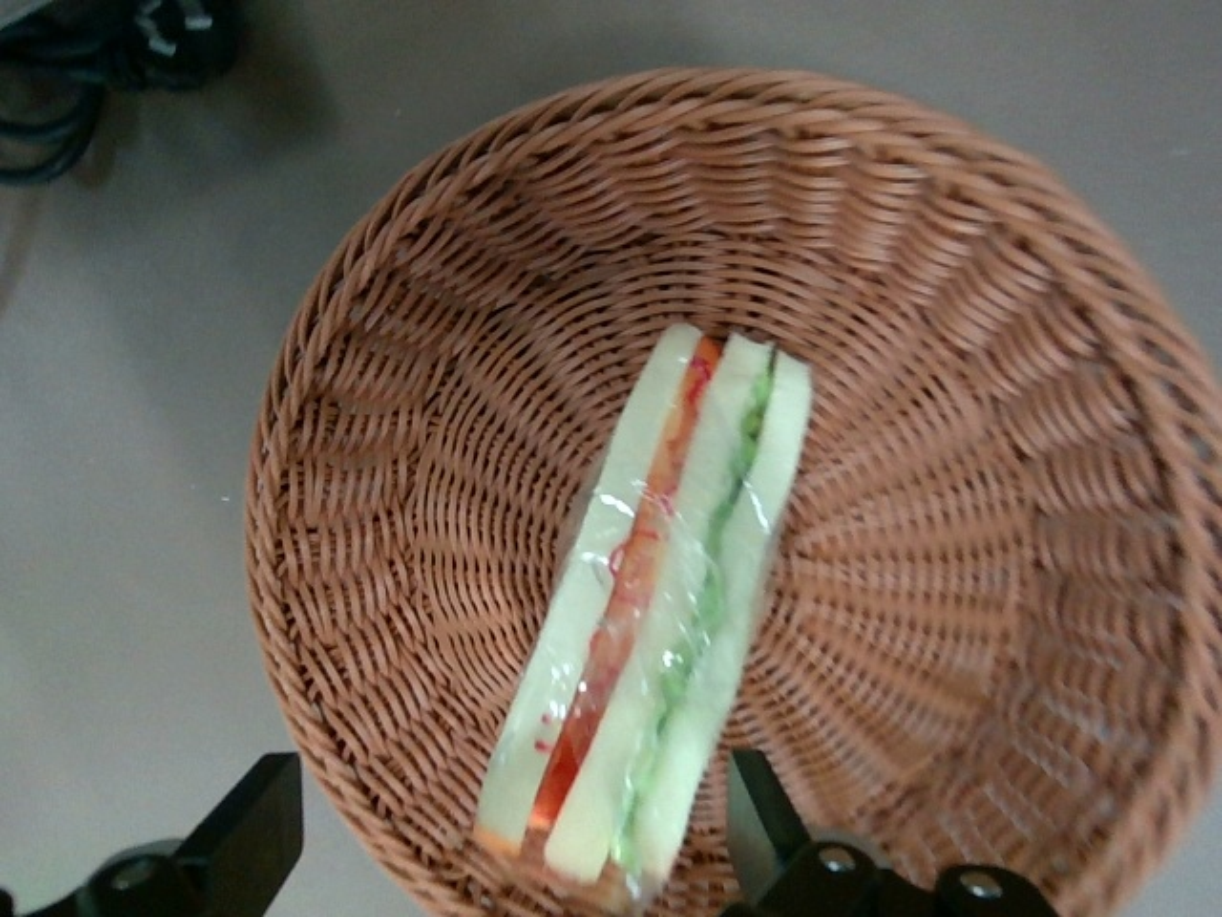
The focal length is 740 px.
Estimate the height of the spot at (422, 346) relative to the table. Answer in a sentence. It's 2.6 centimeters up.
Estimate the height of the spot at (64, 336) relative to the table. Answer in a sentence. Its height is 0.0 centimeters.
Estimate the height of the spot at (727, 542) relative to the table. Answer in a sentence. Its height is 3.7 centimeters.
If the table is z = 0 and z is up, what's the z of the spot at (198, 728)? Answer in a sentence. Its height is 0.0 centimeters.
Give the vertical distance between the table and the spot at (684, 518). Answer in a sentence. It's 4.0 centimeters up.
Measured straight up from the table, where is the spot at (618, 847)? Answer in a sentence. Its height is 6.3 centimeters.
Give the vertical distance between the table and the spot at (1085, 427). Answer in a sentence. Its height is 2.8 centimeters.
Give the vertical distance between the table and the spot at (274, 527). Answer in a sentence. It's 5.6 centimeters up.
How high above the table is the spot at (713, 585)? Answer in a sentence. Its height is 4.1 centimeters.
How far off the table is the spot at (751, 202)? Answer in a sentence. It's 2.6 centimeters up.
